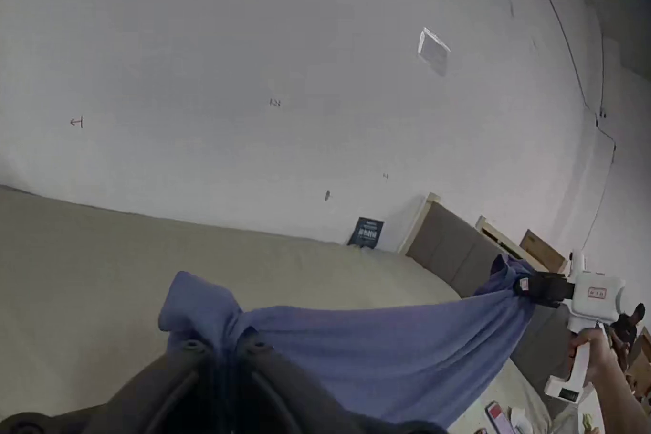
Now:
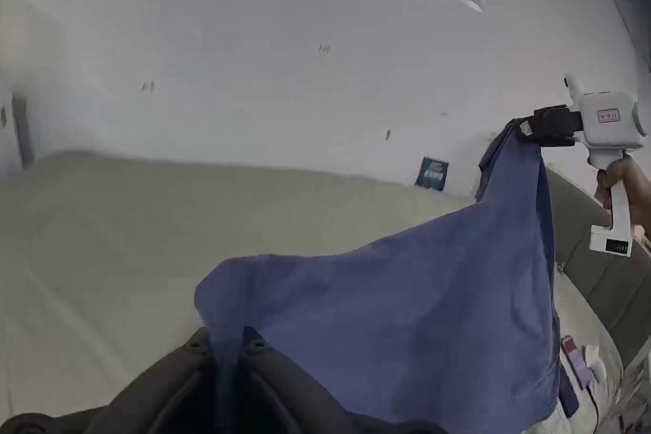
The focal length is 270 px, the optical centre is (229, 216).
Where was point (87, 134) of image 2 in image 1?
[8, 167]
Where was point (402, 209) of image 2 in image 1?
[337, 281]
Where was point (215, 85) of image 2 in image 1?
[152, 131]
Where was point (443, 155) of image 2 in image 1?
[378, 215]
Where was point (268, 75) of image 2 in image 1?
[212, 127]
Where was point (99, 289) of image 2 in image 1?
[28, 404]
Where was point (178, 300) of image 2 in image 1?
hidden
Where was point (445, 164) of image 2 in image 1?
[380, 223]
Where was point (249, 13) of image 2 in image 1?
[202, 53]
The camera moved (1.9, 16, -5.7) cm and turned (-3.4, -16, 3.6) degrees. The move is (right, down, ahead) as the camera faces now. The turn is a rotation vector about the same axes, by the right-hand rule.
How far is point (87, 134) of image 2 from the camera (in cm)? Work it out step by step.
Same point in image 1: (8, 167)
Lens distortion: too large to triangulate
Depth by eye ≈ 101.9 cm
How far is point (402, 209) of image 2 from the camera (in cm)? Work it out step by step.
Same point in image 1: (337, 281)
Lens distortion: too large to triangulate
Depth by eye ≈ 77.0 cm
